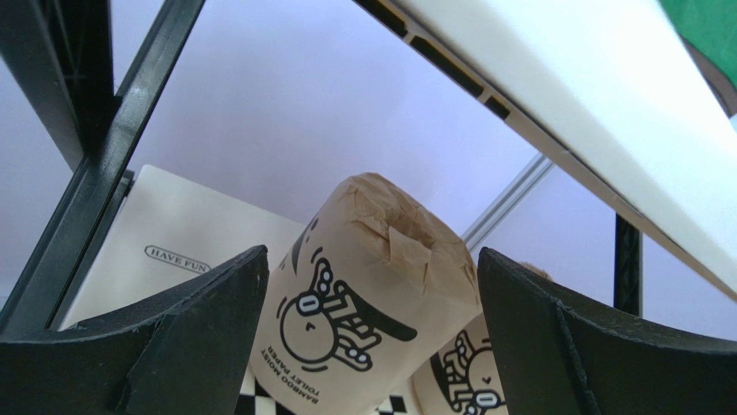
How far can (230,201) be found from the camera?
31.9 centimetres

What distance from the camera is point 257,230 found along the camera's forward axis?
0.313 metres

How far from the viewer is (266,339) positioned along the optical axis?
0.665 ft

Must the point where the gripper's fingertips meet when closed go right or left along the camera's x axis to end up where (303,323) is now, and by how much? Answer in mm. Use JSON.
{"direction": "left", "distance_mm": 35}

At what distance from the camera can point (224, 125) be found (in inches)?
15.26

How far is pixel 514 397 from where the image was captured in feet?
0.362

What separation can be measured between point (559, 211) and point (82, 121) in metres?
0.701

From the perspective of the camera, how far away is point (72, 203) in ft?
0.440

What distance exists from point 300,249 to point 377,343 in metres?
0.064

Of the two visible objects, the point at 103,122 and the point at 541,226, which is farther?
the point at 541,226

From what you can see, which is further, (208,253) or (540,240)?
(540,240)

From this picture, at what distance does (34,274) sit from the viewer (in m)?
0.123

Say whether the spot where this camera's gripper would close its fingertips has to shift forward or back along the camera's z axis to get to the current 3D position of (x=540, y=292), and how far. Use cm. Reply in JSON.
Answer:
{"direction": "back", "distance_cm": 5.2}

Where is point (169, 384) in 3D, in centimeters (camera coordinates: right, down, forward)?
(-4.2, 3.6, 7.7)

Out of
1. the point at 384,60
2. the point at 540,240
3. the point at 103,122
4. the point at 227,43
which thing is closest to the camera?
the point at 103,122

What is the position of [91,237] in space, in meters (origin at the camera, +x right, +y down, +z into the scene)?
(-0.104, 0.010, 0.137)

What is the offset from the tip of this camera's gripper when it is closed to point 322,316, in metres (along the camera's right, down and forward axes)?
(-0.025, 0.033, 0.036)

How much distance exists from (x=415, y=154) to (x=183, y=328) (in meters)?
0.493

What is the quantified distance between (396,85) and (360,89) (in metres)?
0.049

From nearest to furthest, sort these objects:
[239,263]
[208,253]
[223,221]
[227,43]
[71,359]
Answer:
[71,359] < [239,263] < [208,253] < [223,221] < [227,43]

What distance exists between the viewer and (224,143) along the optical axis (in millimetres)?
402

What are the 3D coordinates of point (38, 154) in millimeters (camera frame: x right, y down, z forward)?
(-295, -50, 325)

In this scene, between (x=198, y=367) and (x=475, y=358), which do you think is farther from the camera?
(x=475, y=358)

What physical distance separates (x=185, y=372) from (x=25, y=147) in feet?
1.182

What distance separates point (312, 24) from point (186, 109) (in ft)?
0.478

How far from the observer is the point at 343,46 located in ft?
1.258

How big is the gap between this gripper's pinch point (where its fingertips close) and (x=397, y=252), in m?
0.035
